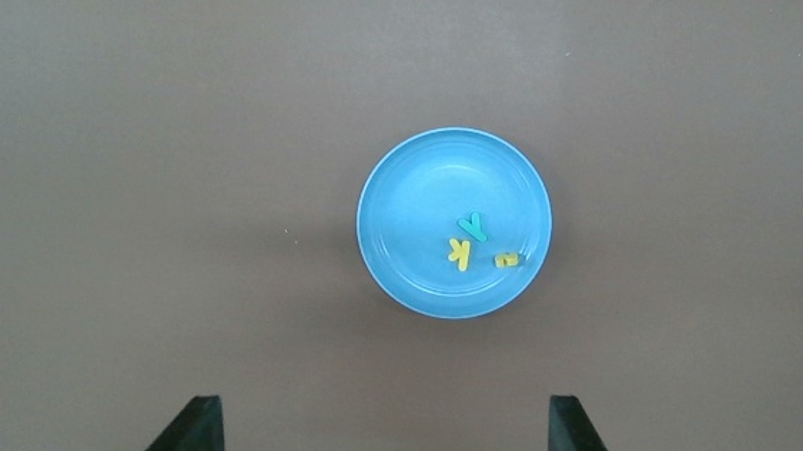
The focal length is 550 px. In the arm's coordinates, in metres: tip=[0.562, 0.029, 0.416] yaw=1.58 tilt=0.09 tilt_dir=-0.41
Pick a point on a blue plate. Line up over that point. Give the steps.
Blue plate: at (415, 191)
Going straight down, the gripper lands at: (426, 191)
Gap right in the picture ≈ -0.012 m
Gap up in the picture ≈ -0.001 m
Picture right, in the arm's axes = (cos(yaw), sin(yaw)) = (cos(1.58), sin(1.58)) = (-0.009, 1.000)
Picture up, in the arm's axes = (-sin(yaw), cos(yaw)) = (-1.000, -0.009)
Move = gap right × picture right + gap up × picture up = -0.012 × (-0.009, 1.000) + (-0.001) × (-1.000, -0.009) = (0.001, -0.012) m
Target = tip + move = (0.562, 0.029) + (0.001, -0.012) = (0.563, 0.017) m
Length of the move = √(0.001² + (-0.012)²) = 0.012 m
Lined up before moving (within 0.02 m)? 0.012 < 0.02, so yes
